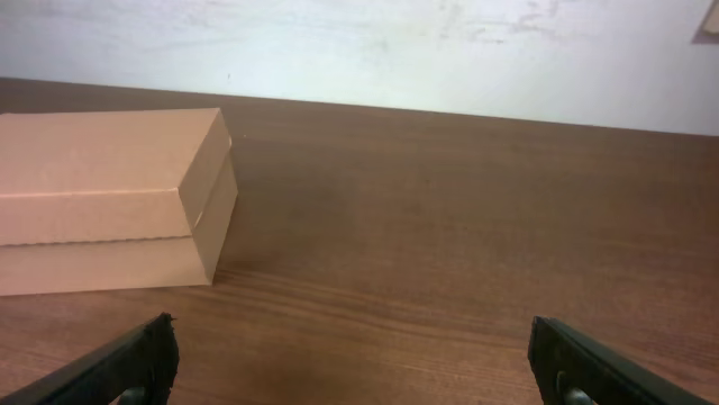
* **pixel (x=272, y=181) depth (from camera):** 0.430 meters
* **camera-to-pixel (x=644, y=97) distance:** 0.529 meters
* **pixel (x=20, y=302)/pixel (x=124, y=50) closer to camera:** Pixel (x=20, y=302)
